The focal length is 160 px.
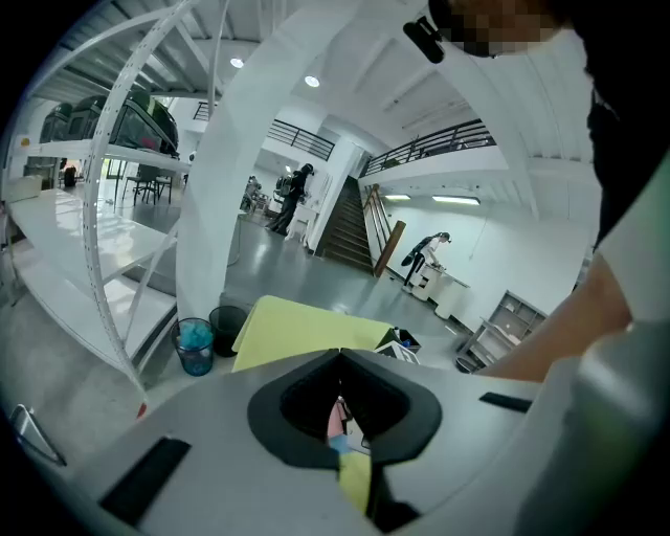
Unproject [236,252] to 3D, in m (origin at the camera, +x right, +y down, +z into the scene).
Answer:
(-1.113, -0.195, 1.562)

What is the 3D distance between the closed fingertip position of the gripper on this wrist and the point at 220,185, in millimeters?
824

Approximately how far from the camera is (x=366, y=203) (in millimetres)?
4410

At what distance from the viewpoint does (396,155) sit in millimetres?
4182

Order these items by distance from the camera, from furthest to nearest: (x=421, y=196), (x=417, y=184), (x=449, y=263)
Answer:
1. (x=421, y=196)
2. (x=417, y=184)
3. (x=449, y=263)

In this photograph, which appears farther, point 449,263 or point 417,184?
point 417,184

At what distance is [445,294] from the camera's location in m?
2.622

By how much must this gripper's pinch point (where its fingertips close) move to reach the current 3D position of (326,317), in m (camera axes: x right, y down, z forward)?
(-0.052, 0.124, 0.470)

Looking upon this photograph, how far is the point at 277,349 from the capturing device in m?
0.368

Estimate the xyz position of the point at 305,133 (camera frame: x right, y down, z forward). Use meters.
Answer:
(-1.159, -4.890, 4.557)

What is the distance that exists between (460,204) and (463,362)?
3.219 meters

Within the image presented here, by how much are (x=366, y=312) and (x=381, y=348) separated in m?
1.474

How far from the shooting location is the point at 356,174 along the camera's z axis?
5.461m

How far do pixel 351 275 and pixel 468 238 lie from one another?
2.557m

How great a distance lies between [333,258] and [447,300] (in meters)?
2.270

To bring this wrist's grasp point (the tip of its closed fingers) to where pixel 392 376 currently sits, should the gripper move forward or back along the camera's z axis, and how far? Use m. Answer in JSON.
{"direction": "back", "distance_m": 0.044}

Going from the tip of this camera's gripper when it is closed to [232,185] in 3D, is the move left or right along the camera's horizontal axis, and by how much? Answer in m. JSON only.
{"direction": "left", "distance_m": 0.511}

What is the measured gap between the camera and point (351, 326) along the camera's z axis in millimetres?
592

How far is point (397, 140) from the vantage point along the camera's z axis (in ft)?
15.005

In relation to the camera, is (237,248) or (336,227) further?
(336,227)

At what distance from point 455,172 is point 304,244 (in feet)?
9.891

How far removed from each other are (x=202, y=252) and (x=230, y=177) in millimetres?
383

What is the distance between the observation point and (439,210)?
3408 mm

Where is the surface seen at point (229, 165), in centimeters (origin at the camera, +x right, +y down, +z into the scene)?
(-47.7, -46.4, 54.7)

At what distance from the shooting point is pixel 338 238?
10.643ft

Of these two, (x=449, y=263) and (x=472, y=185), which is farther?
(x=449, y=263)

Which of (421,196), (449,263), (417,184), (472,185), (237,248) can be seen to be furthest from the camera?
(421,196)
